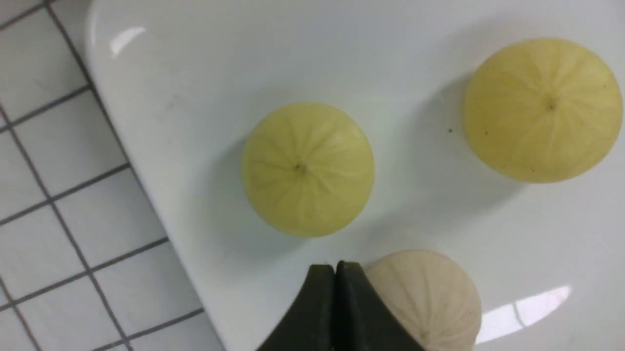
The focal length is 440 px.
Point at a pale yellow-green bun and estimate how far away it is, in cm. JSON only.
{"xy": [308, 168], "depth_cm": 16.3}
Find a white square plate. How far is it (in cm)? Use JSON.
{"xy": [196, 88], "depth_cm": 20.0}
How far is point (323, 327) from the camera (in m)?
0.08
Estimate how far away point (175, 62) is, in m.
0.20
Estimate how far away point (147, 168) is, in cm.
20.1
